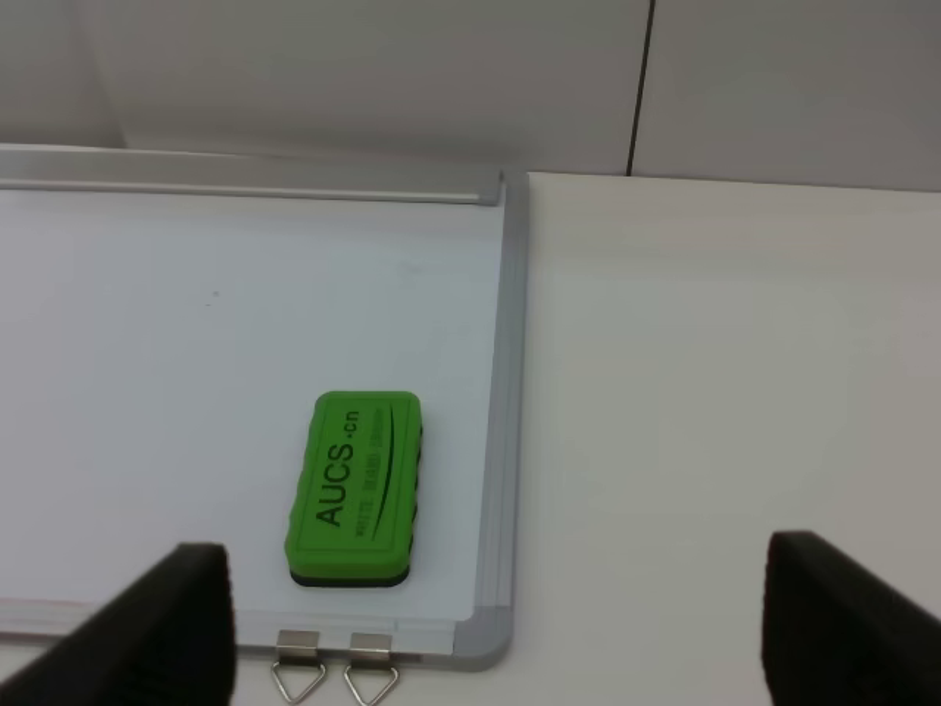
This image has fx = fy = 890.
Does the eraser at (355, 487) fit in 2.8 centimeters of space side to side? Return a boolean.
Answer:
false
